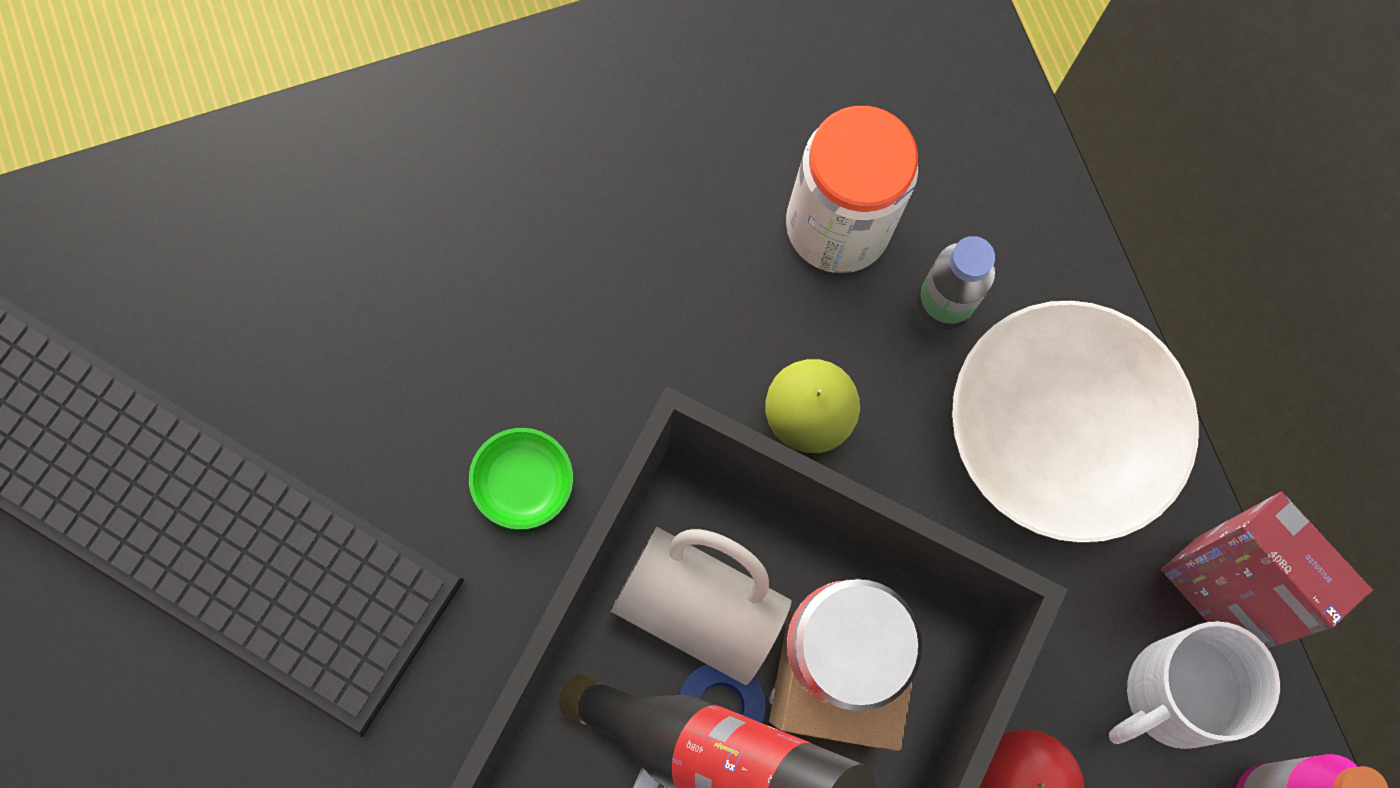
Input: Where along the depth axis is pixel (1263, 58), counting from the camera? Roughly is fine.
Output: 1542 mm
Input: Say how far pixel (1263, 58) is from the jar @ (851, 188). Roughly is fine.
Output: 567 mm
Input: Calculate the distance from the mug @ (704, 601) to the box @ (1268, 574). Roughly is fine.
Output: 372 mm
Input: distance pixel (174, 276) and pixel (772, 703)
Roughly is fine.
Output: 546 mm
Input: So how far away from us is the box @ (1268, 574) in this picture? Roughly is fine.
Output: 1115 mm
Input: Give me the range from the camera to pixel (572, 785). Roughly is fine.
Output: 1191 mm
